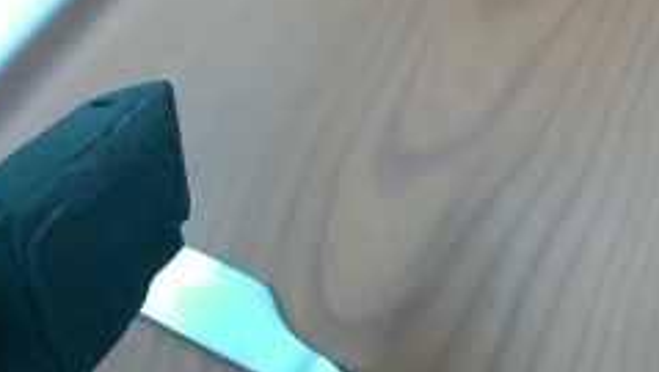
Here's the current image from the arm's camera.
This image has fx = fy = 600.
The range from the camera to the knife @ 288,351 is 0.17 meters.
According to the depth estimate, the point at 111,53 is 0.20 meters from the camera.
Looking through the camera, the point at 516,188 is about 0.18 meters away.
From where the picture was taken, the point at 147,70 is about 0.20 meters away.
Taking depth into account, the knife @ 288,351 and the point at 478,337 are 0.05 meters apart.
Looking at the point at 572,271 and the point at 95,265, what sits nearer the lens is the point at 95,265.
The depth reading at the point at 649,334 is 0.17 meters.
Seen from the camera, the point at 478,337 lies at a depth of 0.17 meters.
